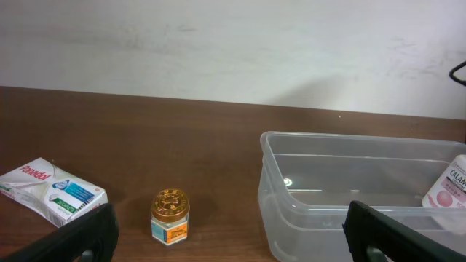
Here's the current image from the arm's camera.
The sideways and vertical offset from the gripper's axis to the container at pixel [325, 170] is 135 millimetres to the right and 133 millimetres down.
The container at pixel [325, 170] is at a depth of 348 millimetres.
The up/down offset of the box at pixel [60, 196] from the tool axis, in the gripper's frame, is 105 millimetres down.
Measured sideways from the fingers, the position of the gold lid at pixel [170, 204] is 65 millimetres to the left.
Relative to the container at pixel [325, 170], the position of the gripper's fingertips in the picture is lower.
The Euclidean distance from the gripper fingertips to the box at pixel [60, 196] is 252 millimetres.
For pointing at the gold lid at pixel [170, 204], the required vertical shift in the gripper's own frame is down.
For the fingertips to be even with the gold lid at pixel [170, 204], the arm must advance 115 millimetres.
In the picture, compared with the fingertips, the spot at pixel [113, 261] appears lower.
